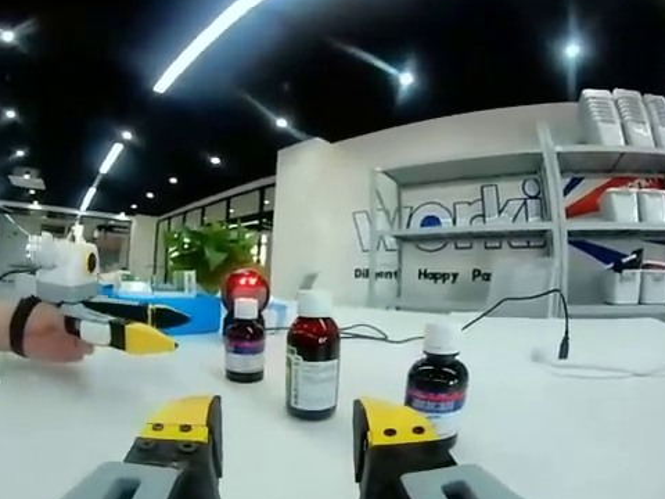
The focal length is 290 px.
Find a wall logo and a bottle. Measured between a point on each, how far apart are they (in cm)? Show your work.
Wall logo: pixel (489, 208), depth ≈ 216.5 cm
Bottle: pixel (315, 337), depth ≈ 23.5 cm
Gap in the image plane ≈ 175.4 cm
Depth gap = 216.5 - 23.5 = 193.0 cm
Total distance = sqrt(gap in the image plane^2 + depth gap^2) = sqrt(175.4^2 + 193.0^2) = 260.8 cm
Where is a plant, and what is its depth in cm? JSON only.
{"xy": [212, 250], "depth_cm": 83.9}
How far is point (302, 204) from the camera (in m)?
3.268
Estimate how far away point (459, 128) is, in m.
2.364
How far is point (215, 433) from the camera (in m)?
0.080
